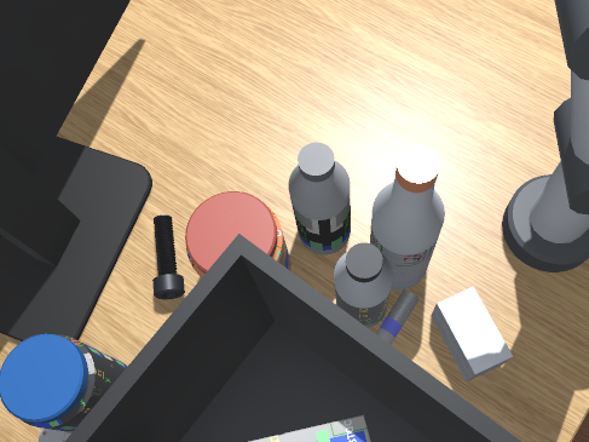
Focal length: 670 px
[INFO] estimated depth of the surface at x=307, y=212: 59.0 centimeters
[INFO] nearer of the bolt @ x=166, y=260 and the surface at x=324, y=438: The surface at x=324, y=438
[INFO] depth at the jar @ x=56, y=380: 52.3 centimeters
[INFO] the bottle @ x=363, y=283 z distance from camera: 55.4 centimeters
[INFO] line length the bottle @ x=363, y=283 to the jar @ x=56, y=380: 25.5 centimeters
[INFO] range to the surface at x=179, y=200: 73.2 centimeters
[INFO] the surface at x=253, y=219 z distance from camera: 59.7 centimeters
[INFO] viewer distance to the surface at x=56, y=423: 53.0 centimeters
